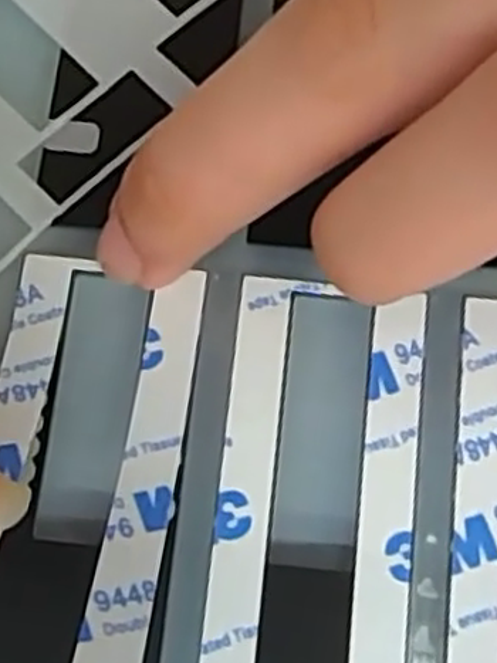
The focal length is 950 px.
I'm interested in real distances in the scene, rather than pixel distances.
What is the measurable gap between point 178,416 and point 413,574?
0.039 meters

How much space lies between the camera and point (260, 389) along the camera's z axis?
0.448 ft

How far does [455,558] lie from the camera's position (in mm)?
129

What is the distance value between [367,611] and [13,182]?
0.083 metres

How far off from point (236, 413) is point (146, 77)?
0.187 ft

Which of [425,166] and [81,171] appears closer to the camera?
[425,166]

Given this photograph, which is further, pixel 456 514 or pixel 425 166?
pixel 456 514

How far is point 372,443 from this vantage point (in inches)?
5.27

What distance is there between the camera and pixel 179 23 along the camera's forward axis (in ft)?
0.515

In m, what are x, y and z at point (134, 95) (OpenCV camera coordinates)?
(-0.018, -0.037, 0.154)

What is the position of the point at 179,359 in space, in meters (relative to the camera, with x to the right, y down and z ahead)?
(-0.010, 0.004, 0.137)

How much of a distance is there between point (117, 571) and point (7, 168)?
6.8 centimetres

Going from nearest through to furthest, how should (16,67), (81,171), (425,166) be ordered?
(425,166) < (81,171) < (16,67)

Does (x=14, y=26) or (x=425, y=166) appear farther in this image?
(x=14, y=26)

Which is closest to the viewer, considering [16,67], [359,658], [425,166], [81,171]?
[425,166]

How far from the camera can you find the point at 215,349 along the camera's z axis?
139 millimetres

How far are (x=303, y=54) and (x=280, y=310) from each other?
0.146 ft

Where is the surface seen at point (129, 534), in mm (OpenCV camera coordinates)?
(-15, 26, 118)

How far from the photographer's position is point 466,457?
0.438ft

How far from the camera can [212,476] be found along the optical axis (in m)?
0.133

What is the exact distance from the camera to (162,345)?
0.138 metres

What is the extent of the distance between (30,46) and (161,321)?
6.2 cm

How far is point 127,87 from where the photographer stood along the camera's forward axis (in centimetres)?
15.4
